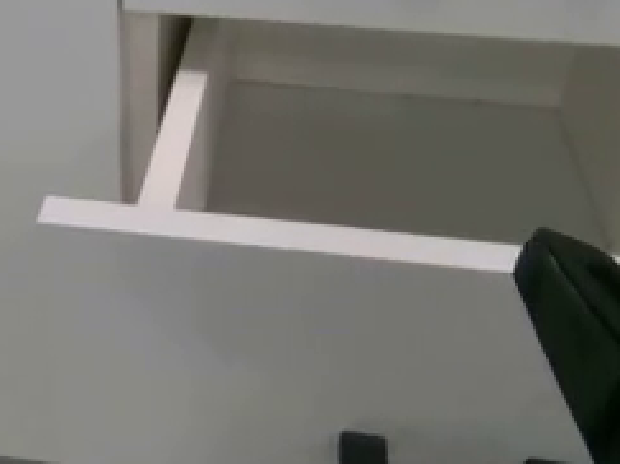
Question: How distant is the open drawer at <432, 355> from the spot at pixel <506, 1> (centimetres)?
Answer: roughly 20.9 centimeters

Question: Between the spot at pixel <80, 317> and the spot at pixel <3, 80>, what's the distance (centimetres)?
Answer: roughly 20.7 centimeters

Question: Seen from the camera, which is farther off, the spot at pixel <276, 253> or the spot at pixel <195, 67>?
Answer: the spot at pixel <195, 67>

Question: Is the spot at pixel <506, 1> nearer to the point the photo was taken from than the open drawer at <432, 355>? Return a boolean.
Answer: false

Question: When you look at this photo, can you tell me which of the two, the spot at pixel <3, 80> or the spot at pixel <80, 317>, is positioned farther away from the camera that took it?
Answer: the spot at pixel <3, 80>

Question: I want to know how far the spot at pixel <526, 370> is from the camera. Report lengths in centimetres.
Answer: roughly 35.2 centimeters

